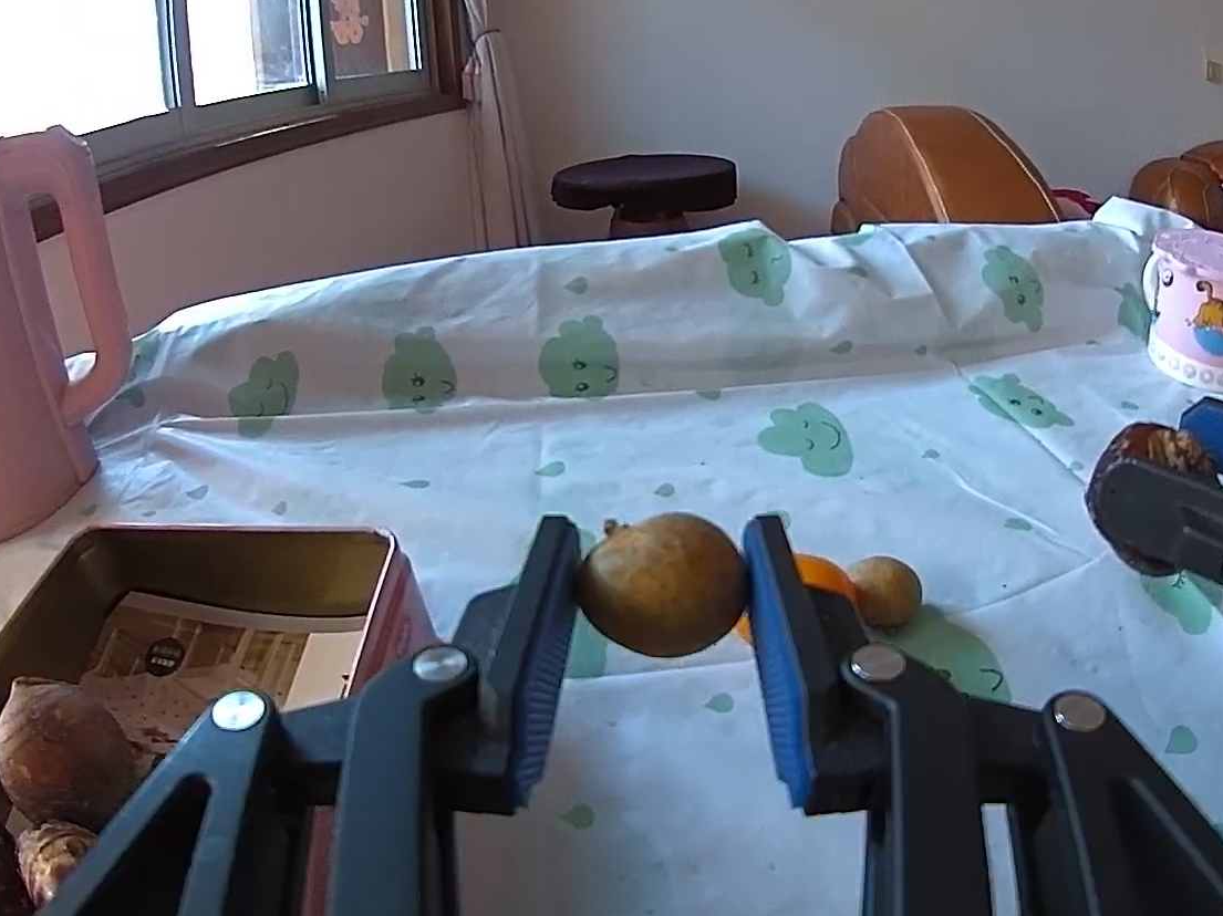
[request] Is the sign of range_to(the small tan fruit near <890, 589>) minus range_to(the pink cartoon cup) positive or negative?
[reply] Negative
[request] If every pixel's x is replaced by image width minus x, does the small tan fruit near <890, 589> then sit to the left or right of the pink cartoon cup?
[reply] Right
[request] In standard image pixel coordinates, would the check x(the brown round fruit near <663, 584>) < x(the small tan fruit near <890, 589>) pass?
[reply] Yes
[request] If this photo were mirrored side-to-side, on which side of centre would the pink cartoon cup be: right or left?
[reply] Left
